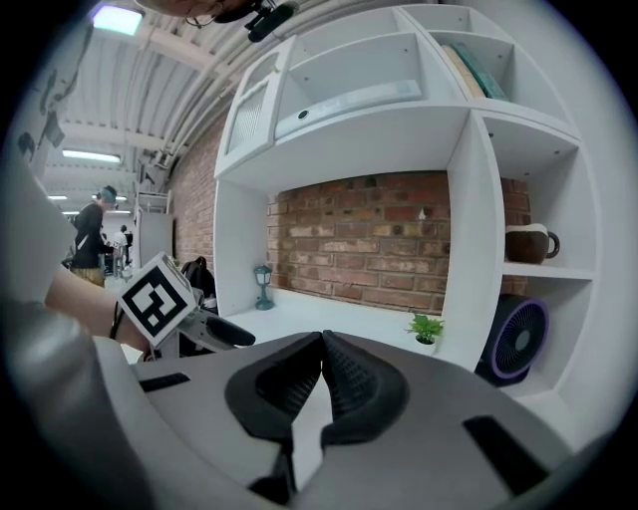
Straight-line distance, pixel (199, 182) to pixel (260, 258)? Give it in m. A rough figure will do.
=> 1.50 m
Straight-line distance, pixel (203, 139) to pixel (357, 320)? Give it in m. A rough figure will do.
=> 2.57 m
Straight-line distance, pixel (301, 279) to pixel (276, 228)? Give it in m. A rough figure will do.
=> 0.30 m
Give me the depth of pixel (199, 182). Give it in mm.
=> 1334 mm
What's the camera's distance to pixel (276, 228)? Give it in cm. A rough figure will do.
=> 77 cm
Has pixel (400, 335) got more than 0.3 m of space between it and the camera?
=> Yes
